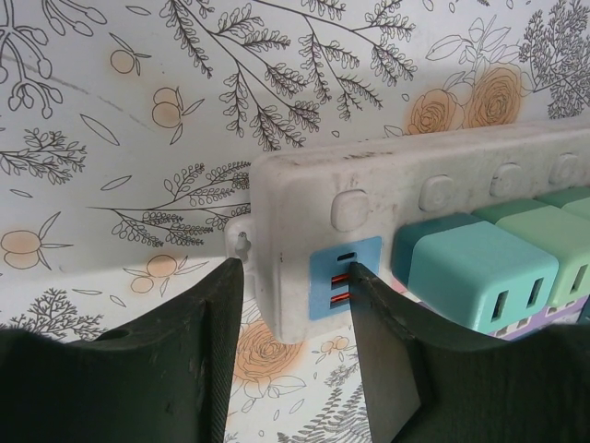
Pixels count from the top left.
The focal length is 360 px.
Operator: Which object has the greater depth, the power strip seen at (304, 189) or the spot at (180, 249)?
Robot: the spot at (180, 249)
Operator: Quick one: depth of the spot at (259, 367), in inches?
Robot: 8 inches
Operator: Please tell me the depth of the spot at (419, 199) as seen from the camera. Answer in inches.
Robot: 6 inches
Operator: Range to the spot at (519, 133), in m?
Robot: 0.17 metres
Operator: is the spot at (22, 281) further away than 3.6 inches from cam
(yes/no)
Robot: yes
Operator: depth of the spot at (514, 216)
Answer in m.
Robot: 0.15 metres
